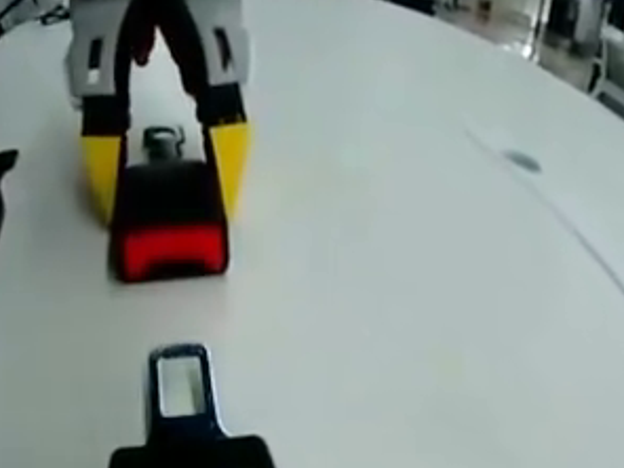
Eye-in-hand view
From the camera's viewpoint, the closer of the surface at (x=294, y=76) and the surface at (x=540, y=321) is the surface at (x=540, y=321).
The camera sees the surface at (x=405, y=296) at a depth of 8.0 inches.
The surface at (x=249, y=429) and the surface at (x=197, y=76) differ in depth, and the closer of them is the surface at (x=249, y=429).
The segment joining the surface at (x=79, y=435) and the surface at (x=540, y=321) has a length of 8.6 inches.
From the look of it, the surface at (x=79, y=435) is 4.8 inches from the camera.
The distance between the camera and the surface at (x=260, y=418) comes out to 5.6 inches.
